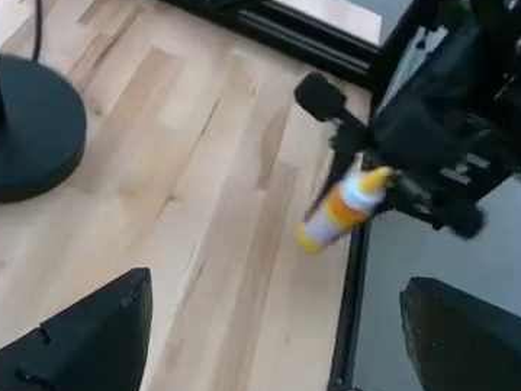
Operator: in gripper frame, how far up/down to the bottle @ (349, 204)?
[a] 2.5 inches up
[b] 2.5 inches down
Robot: b
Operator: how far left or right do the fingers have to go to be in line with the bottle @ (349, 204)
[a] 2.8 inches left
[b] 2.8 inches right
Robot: b
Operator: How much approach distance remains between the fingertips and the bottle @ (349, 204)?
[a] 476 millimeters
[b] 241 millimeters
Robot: b
